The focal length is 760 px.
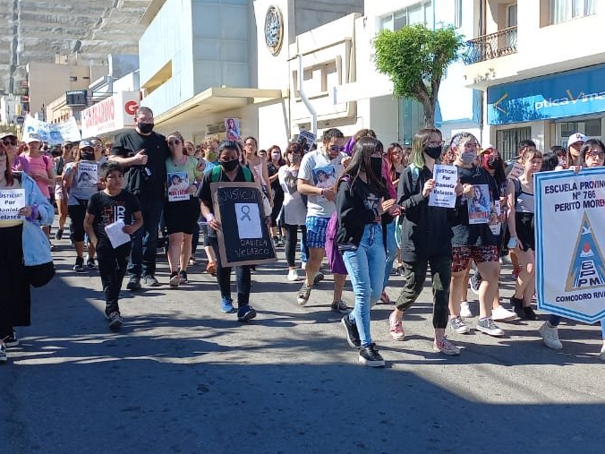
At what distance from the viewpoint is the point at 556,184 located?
6268mm

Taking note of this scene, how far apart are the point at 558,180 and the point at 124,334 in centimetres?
421

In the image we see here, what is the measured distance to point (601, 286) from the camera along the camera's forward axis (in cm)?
623

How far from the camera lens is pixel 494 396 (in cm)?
528

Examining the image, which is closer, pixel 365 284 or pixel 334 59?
pixel 365 284

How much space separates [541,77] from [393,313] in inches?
626

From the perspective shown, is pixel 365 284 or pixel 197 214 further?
pixel 197 214

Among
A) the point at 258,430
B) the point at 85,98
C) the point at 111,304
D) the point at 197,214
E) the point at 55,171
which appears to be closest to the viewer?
the point at 258,430

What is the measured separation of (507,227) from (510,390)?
2695mm

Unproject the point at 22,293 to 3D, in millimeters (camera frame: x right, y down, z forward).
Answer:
(-2315, 549, 6604)

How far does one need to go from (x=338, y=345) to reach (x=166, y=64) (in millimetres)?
45719

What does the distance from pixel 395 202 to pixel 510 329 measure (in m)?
2.07

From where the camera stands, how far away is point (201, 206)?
8.12m

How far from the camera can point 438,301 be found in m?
6.39

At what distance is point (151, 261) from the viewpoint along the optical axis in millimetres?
9897

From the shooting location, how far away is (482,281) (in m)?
7.22

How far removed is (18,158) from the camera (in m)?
11.6

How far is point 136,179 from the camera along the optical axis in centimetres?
930

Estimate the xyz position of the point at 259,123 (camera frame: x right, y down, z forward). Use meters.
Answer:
(-2.16, -5.39, 39.67)

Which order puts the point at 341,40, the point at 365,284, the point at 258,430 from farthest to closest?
the point at 341,40 → the point at 365,284 → the point at 258,430

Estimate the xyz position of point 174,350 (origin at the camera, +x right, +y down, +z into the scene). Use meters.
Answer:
(-1.08, 1.06, 6.67)

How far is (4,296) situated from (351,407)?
3.10 metres

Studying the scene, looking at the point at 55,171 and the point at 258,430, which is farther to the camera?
the point at 55,171
